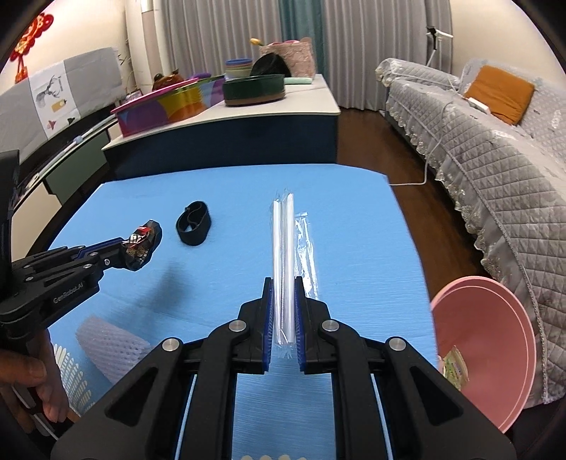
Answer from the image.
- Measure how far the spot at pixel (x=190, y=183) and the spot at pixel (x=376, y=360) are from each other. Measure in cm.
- About 40.2 centimeters
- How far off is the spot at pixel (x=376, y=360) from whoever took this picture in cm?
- About 6.2 centimeters
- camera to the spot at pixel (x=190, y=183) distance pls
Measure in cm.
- About 37.8 centimeters
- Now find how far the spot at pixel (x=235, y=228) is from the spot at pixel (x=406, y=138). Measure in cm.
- About 128.5 centimeters
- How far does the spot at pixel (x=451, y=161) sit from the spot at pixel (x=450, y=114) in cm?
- About 19.9 centimeters
